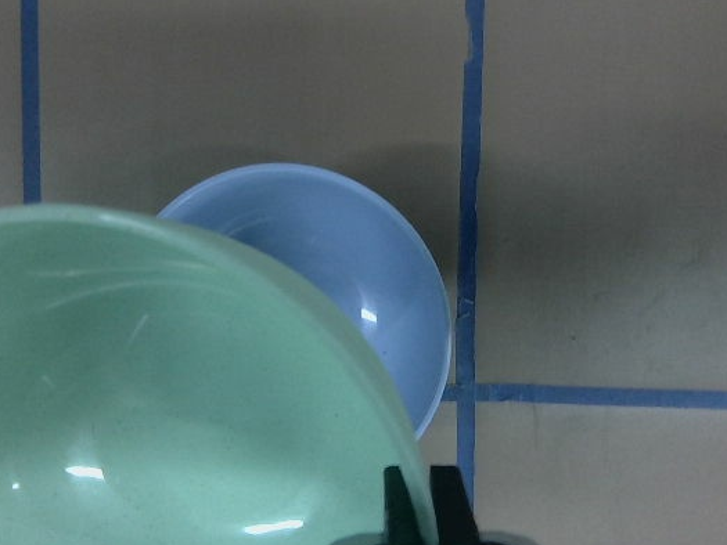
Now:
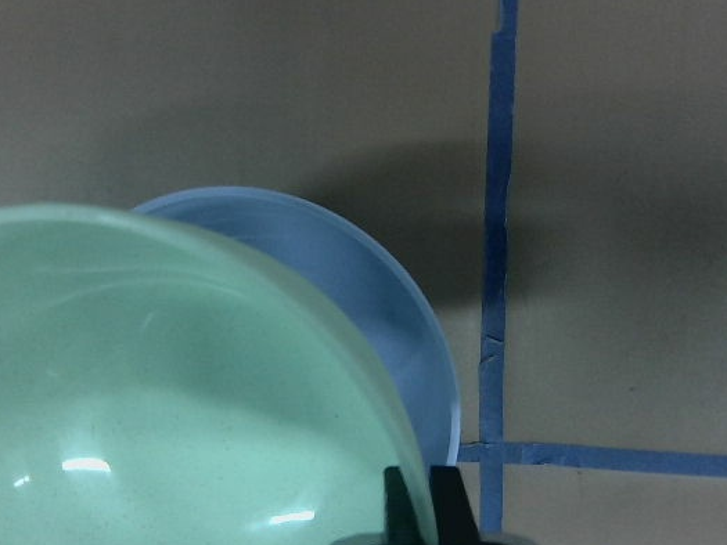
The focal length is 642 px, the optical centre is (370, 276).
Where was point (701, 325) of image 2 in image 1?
[623, 287]
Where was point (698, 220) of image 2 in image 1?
[619, 206]
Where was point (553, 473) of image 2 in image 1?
[513, 407]
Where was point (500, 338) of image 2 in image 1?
[472, 298]
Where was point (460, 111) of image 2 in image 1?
[440, 121]
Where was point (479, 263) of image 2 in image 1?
[455, 239]
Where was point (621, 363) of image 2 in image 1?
[564, 317]
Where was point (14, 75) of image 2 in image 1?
[77, 85]
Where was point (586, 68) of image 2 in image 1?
[534, 91]
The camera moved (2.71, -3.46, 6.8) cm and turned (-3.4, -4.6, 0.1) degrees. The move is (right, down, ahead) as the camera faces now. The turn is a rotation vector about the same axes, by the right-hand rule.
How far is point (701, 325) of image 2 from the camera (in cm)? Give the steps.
In image 1: (623, 287)
Lens distortion: small
Corrected for the turn = (623, 287) rotated by (3.4, 4.6, -0.1) degrees = (685, 248)
Parallax in y = 248 - 325 = -77 px
Pixels from centre = 248 - 276 = -28 px
Depth = (focal length * move down - pixels from centre * move ahead) / parallax = (642 * (-3.46) - (-28) * 6.8) / (-77) = (-2221.32 - (-190.4)) / (-77) = -2030.92 / (-77) = 26.4 cm
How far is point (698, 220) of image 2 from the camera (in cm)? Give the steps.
In image 1: (619, 206)
Lens distortion: small
Corrected for the turn = (619, 206) rotated by (3.4, 4.6, -0.1) degrees = (683, 163)
Parallax in y = 163 - 220 = -57 px
Pixels from centre = 163 - 276 = -113 px
Depth = (focal length * move down - pixels from centre * move ahead) / parallax = (642 * (-3.46) - (-113) * 6.8) / (-57) = (-2221.32 - (-768.4)) / (-57) = -1452.92 / (-57) = 25.5 cm
